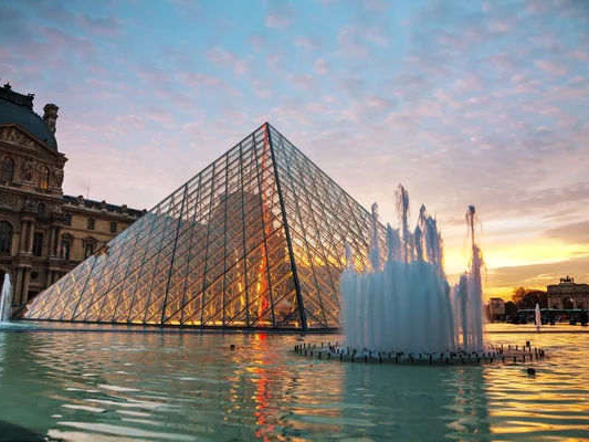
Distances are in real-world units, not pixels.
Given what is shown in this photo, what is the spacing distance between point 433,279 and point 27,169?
165ft

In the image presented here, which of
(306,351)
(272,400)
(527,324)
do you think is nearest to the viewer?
(272,400)

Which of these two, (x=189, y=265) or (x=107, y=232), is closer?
(x=189, y=265)

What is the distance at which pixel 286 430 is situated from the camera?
5.04 m

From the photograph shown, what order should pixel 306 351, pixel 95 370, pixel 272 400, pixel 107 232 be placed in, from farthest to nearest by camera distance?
pixel 107 232, pixel 306 351, pixel 95 370, pixel 272 400

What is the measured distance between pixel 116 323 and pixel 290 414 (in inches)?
859

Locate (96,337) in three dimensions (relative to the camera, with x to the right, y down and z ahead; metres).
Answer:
(-7.08, 4.17, 17.80)

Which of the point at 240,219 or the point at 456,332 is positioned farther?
the point at 240,219

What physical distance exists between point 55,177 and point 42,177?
1391 mm

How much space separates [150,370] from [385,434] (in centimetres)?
578

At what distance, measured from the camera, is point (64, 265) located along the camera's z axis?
55.9 metres

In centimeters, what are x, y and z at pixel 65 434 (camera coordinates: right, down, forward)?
(-218, 204, 474)

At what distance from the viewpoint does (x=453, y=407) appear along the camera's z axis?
6.28 meters

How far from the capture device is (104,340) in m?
16.4

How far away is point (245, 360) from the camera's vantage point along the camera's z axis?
1121 cm

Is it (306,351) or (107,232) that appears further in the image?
(107,232)

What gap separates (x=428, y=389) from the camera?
7.64m

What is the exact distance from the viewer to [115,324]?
25164mm

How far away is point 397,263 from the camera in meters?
15.1

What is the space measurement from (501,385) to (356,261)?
726 inches

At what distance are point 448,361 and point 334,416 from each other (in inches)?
265

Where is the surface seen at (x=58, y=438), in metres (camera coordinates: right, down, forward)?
(-2.20, 2.02, 4.63)

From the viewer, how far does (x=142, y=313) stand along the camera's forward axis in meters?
24.8
